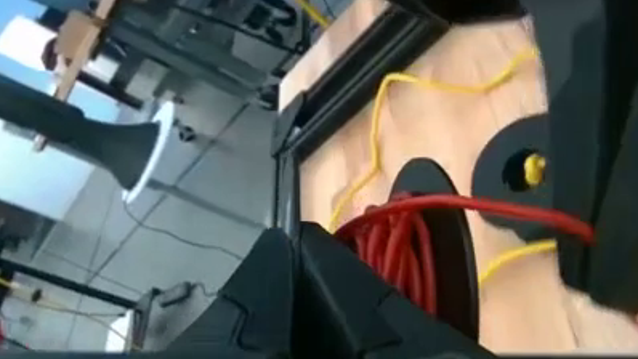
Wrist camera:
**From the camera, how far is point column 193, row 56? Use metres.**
2.423 m.

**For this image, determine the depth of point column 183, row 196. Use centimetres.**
330.1 cm.

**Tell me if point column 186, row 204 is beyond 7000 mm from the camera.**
No.

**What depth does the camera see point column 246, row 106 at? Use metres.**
3.080 m.

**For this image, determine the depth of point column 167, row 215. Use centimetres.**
346.3 cm.

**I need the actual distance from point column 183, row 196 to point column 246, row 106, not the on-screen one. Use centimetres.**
73.7 cm.

